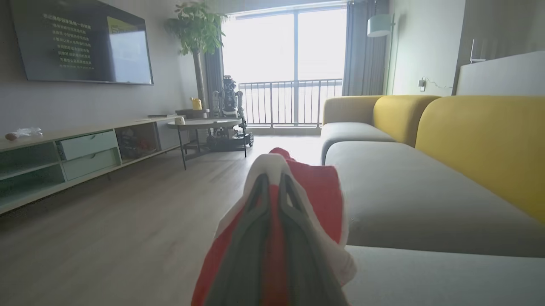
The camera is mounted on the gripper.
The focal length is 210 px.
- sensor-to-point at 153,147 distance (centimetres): 202
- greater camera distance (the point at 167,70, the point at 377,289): point at 167,70
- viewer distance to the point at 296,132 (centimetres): 321
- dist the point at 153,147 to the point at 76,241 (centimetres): 112
